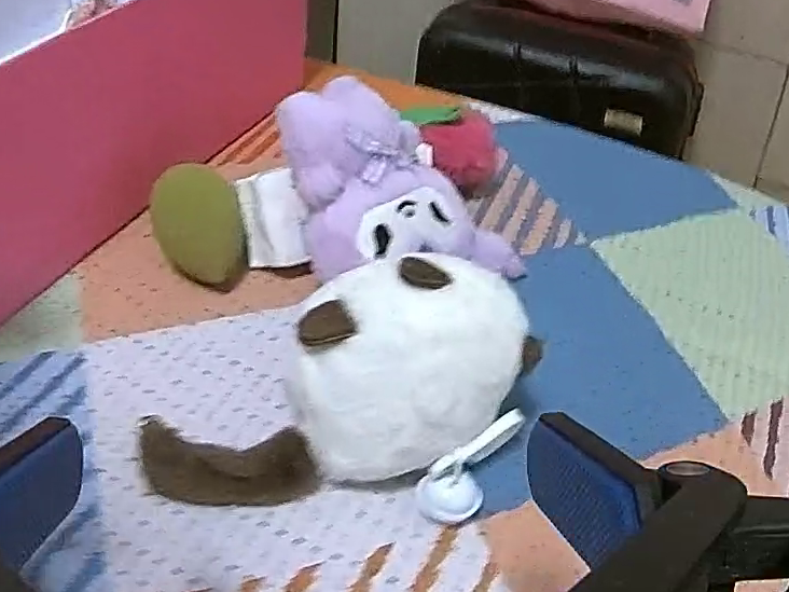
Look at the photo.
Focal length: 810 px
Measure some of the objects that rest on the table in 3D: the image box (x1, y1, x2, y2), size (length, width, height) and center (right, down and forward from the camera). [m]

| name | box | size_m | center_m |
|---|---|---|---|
| white plush toy | [140, 253, 541, 505] | [0.127, 0.046, 0.068] | [-0.021, 0.031, 0.261] |

